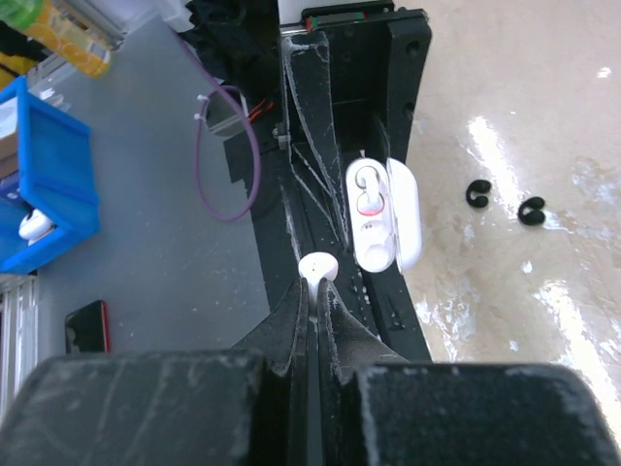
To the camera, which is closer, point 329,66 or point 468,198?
point 329,66

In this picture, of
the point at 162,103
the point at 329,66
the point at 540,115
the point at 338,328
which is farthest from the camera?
the point at 162,103

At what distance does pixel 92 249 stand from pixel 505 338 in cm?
55.7

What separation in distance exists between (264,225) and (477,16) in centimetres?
33.3

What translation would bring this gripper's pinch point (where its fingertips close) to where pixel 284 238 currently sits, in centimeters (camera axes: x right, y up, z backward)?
(-3.7, 1.9, -28.9)

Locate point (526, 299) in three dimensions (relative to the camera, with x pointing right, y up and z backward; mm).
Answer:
(183, -53, -333)

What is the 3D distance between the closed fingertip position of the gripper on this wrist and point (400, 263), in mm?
80

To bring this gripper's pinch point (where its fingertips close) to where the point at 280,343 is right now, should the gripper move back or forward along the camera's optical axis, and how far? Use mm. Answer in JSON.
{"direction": "back", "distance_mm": 67}

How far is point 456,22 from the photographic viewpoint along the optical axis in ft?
1.39

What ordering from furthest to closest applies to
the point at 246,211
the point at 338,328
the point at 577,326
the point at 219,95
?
the point at 219,95
the point at 246,211
the point at 577,326
the point at 338,328

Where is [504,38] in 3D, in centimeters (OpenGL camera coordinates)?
(19.6, 21.1, -39.7)

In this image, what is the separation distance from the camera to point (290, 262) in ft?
1.40

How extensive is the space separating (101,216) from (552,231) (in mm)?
590

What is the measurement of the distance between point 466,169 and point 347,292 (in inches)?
6.79

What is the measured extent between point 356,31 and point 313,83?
0.03 meters

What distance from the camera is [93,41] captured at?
2.081 feet

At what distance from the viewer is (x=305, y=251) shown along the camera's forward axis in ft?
1.39

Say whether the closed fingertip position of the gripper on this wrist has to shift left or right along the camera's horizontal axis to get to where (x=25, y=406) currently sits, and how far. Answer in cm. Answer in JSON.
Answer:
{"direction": "left", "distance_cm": 2.3}

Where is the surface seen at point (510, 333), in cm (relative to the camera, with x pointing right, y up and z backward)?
(16.9, -8.3, -33.2)

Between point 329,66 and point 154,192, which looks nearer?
point 329,66

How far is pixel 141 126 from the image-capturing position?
58.7 centimetres

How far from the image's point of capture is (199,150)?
524 mm

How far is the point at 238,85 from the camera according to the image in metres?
0.46

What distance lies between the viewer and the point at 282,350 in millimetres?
77

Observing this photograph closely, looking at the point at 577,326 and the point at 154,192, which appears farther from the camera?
the point at 154,192

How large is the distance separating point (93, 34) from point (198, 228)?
431 mm

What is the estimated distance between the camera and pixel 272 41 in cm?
30.4
